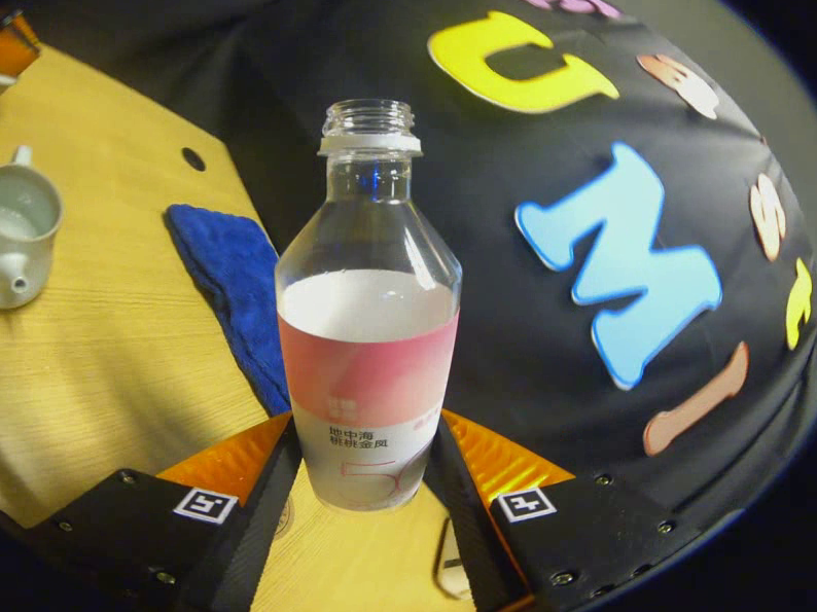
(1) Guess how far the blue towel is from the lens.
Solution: 0.354 m
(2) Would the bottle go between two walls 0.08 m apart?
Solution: Yes
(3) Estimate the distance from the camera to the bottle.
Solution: 0.080 m
